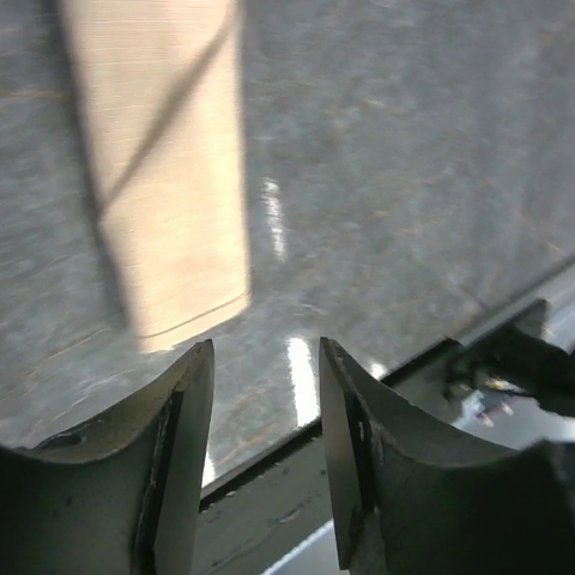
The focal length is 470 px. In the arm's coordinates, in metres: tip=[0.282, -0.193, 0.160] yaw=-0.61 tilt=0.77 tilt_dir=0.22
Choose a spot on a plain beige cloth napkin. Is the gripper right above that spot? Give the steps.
Plain beige cloth napkin: at (156, 62)
Where the gripper would land: (135, 258)
Offset right in the picture ~ 0.018 m
Offset up in the picture ~ 0.097 m
Picture right, in the arm's axes = (cos(yaw), sin(yaw)) = (cos(-0.61), sin(-0.61)) = (0.820, -0.573)
Picture up, in the arm's axes = (-sin(yaw), cos(yaw)) = (0.573, 0.820)
Move = offset right * picture right + offset up * picture up = 0.018 * (0.820, -0.573) + 0.097 * (0.573, 0.820) = (0.070, 0.069) m
New position = tip + move = (0.282, -0.193) + (0.070, 0.069) = (0.352, -0.124) m
Length of the move = sqrt(0.070**2 + 0.069**2) = 0.098 m
Lined up (within 0.02 m)? 0.098 >= 0.02, so no
